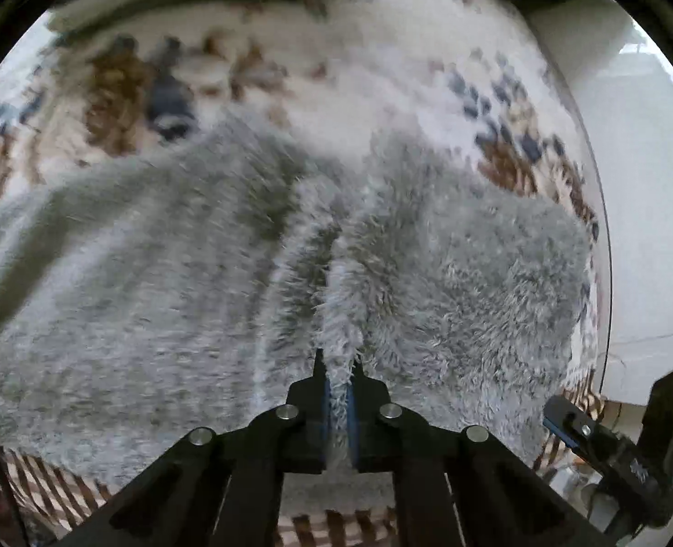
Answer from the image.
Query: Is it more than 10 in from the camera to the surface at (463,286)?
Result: no
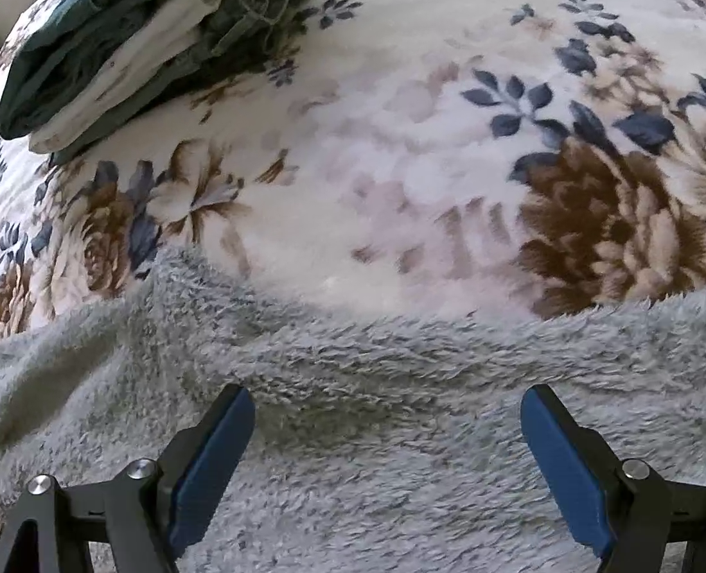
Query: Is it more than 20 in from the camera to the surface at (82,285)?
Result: no
